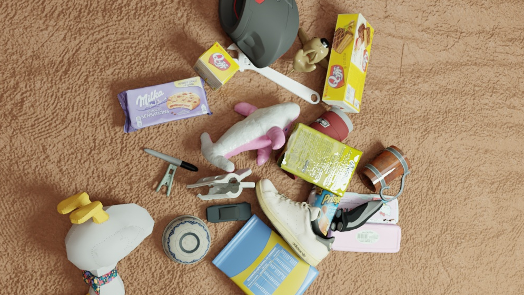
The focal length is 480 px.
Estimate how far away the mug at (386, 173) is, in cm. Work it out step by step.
Edge pixels: (369, 189), (406, 158)
Real size parallel to the image plane ≈ 12.5 cm
Apparent size = √((406 - 369)² + (189 - 158)²) = 48 px
Distance = focal length × real size / apparent size = 480 × 12.5 / 48 = 125.0 cm
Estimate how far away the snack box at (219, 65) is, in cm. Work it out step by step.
Edge pixels: (203, 52), (228, 80)
Real size parallel to the image plane ≈ 8.8 cm
Apparent size = √((228 - 203)² + (80 - 52)²) = 38 px
Distance = focal length × real size / apparent size = 480 × 8.8 / 38 = 111.2 cm
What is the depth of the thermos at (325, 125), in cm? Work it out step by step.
Edge pixels: (284, 171), (350, 119)
Real size parallel to the image plane ≈ 21.2 cm
Apparent size = √((350 - 284)² + (171 - 119)²) = 84 px
Distance = focal length × real size / apparent size = 480 × 21.2 / 84 = 121.1 cm
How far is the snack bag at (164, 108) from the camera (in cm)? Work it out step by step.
Edge pixels: (123, 112), (206, 94)
Real size parallel to the image plane ≈ 19.7 cm
Apparent size = √((206 - 123)² + (112 - 94)²) = 85 px
Distance = focal length × real size / apparent size = 480 × 19.7 / 85 = 111.2 cm
